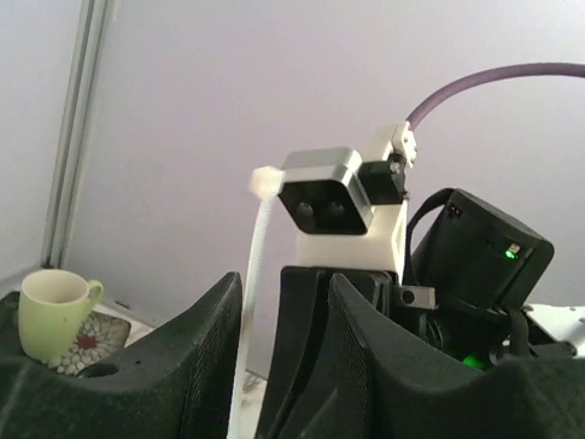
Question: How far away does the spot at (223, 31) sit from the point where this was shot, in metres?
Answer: 0.704

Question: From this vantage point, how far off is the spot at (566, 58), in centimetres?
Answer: 60.6

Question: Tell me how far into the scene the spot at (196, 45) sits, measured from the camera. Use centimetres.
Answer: 71.9

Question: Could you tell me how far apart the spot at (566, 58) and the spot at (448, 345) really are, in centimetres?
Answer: 51.5

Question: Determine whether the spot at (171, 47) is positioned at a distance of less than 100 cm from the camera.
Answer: yes

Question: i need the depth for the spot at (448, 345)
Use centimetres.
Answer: 26.4

